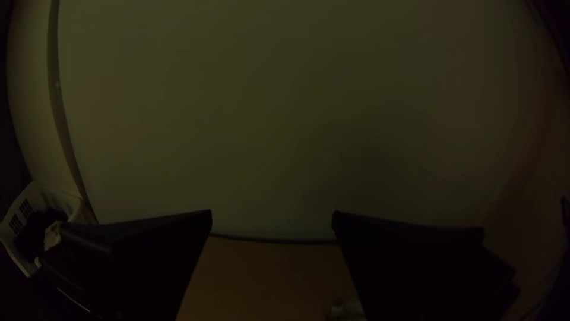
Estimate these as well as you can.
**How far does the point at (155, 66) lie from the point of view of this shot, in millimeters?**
288 millimeters.

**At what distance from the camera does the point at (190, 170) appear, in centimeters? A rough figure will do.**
38 centimeters.

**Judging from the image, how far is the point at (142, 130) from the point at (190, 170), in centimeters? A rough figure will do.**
13 centimeters.

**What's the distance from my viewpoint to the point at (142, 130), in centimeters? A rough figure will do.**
34 centimeters.

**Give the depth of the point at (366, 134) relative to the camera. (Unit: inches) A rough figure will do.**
14 inches.

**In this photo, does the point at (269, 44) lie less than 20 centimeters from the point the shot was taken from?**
No.

